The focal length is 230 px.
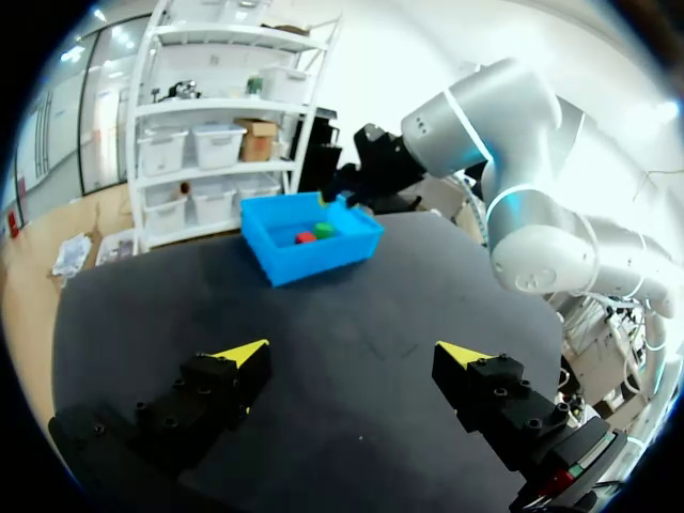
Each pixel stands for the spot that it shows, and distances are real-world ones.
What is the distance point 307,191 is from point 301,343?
1677 mm

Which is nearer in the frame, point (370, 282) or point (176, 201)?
point (370, 282)

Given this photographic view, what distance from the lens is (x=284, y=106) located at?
1.09 m

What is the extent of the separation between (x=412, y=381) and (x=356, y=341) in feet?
0.31

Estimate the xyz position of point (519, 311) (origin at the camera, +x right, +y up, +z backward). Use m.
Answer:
(0.468, -0.139, -0.490)

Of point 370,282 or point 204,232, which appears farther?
point 204,232

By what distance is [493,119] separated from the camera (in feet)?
0.51

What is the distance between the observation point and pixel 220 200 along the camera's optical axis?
4.040 feet

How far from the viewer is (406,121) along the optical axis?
8.59 inches

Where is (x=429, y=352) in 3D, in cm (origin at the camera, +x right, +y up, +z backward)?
(11.9, -14.0, -31.5)

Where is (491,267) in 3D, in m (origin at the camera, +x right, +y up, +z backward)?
(0.455, -0.020, -0.638)

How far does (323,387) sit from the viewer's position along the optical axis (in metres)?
0.23

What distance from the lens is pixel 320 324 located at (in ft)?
0.99

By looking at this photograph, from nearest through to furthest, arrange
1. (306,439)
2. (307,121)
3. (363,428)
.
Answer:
(306,439) → (363,428) → (307,121)

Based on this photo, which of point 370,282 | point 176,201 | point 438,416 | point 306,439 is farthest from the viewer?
point 176,201

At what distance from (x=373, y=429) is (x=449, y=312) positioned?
27.5 centimetres

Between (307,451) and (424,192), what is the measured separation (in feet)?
9.73

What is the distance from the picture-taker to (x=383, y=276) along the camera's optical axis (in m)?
0.43

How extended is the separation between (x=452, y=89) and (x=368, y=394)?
0.36 metres

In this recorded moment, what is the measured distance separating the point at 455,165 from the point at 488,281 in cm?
46.9

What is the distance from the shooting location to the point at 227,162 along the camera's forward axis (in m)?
1.07

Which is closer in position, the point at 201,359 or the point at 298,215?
the point at 201,359

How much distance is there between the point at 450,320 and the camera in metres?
0.39
